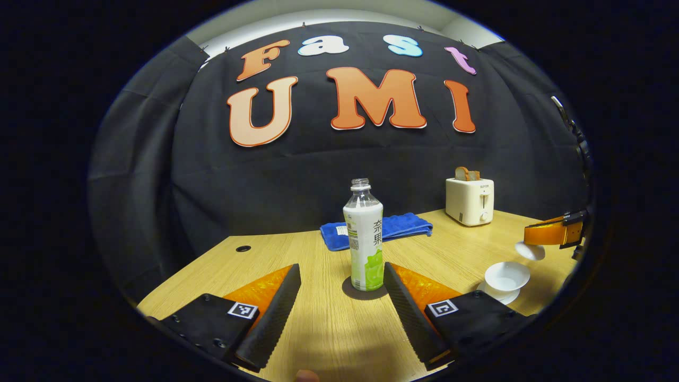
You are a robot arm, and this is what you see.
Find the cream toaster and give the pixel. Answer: (470, 200)
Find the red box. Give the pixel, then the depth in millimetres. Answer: Not in the image
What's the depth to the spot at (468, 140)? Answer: About 537 mm
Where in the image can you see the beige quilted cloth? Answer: Beige quilted cloth not found
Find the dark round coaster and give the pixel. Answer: (354, 293)
